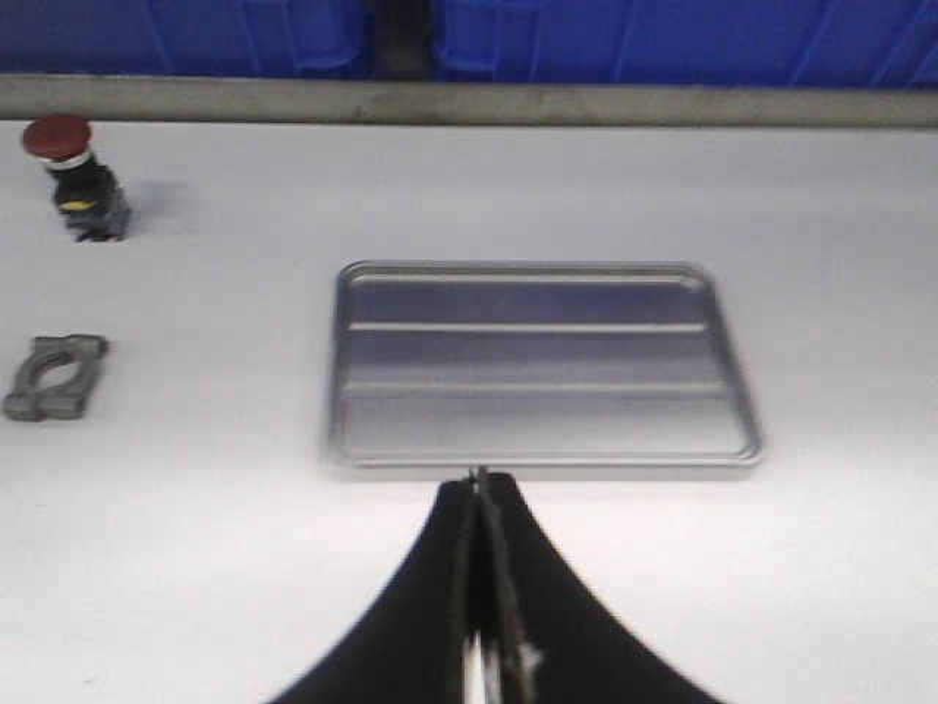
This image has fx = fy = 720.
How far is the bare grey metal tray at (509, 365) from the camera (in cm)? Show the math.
Actual size ≈ 23.2 cm
Edge pixels: (334, 364), (736, 364)
Apparent size = 736 − 334 = 402 px
Depth = focal length × actual size / apparent size = 720 × 23.2 / 402 = 41.6 cm
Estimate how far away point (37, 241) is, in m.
0.474
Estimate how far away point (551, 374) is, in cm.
41.7
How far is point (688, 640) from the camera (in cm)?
33.1
